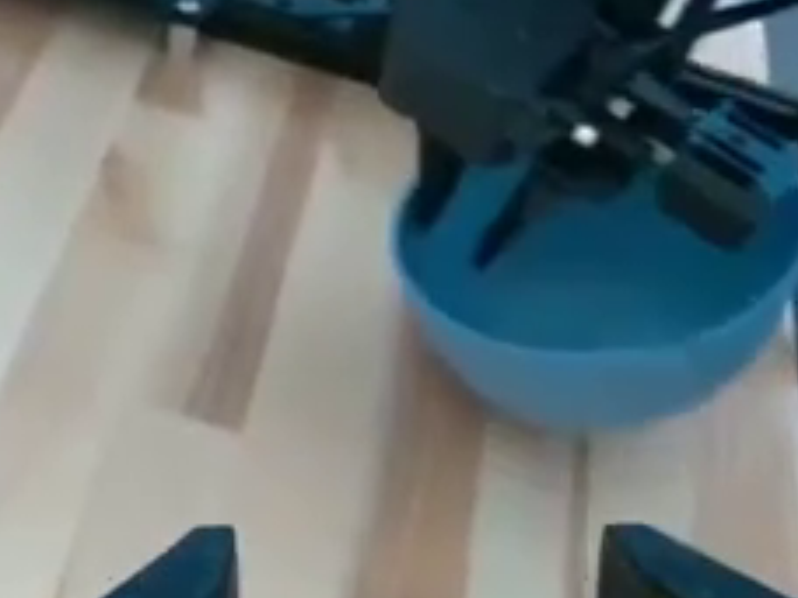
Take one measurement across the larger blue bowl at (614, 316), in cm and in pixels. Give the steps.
Actual size ≈ 13.0 cm
Edge pixels: (403, 288), (781, 312)
Apparent size = √((781 − 403)² + (312 − 288)²) = 379 px
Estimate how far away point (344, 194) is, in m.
0.50
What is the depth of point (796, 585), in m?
0.43
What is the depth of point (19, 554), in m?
0.37
